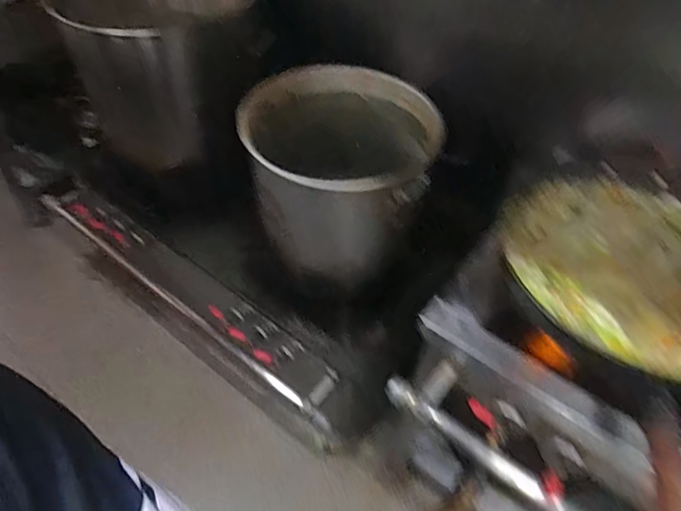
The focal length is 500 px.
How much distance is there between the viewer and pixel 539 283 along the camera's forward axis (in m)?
0.741

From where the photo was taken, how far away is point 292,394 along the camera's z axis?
1.152 meters

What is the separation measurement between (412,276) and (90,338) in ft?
3.713

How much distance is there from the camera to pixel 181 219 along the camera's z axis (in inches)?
51.16

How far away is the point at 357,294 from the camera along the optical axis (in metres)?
1.297

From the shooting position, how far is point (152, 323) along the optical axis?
1.652 metres

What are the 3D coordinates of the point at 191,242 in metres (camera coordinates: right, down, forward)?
(-0.389, -0.035, 1.294)

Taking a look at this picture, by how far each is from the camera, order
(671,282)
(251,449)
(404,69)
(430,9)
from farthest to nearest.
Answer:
(251,449)
(404,69)
(430,9)
(671,282)

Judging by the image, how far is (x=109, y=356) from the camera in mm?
1661

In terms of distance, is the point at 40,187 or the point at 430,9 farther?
the point at 40,187

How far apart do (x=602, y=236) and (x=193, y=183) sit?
913mm

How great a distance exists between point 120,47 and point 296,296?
688 mm

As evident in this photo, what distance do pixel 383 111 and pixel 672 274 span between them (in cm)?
71.5

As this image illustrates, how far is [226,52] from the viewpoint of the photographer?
1.075 metres

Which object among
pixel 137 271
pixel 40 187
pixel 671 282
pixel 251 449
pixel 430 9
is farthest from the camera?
pixel 40 187

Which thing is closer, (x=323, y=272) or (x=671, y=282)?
(x=671, y=282)

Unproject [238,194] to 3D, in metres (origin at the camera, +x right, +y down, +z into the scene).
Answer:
(-0.246, -0.147, 1.199)

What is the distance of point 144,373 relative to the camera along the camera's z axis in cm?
164.9

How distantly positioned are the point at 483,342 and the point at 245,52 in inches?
30.58

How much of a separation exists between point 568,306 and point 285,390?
2.269 feet

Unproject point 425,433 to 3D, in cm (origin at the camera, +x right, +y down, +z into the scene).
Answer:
(23.1, 48.0, 134.0)

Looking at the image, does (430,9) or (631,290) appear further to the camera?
(430,9)

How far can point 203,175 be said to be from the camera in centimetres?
122.8
